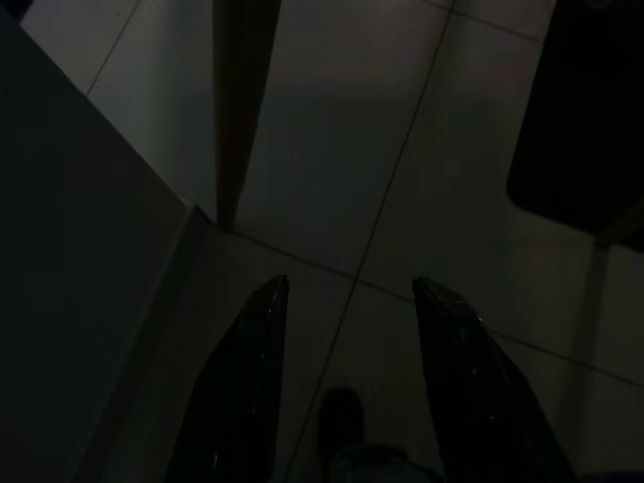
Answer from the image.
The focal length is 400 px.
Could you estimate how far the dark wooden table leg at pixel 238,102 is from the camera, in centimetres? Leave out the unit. 37.0
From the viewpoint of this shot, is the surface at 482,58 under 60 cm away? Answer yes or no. No
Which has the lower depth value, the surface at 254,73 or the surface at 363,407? surface at 254,73
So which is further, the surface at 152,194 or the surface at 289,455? surface at 289,455
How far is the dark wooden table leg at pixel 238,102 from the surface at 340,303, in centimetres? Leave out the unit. 40.1
